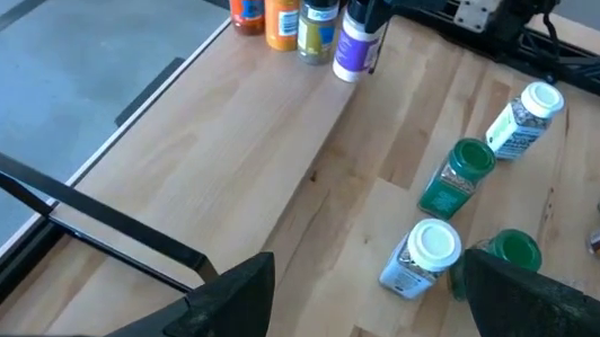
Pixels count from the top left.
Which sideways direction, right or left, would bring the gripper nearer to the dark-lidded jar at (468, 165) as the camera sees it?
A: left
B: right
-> B: right
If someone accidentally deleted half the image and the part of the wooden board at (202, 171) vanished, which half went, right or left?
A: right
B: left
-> B: left
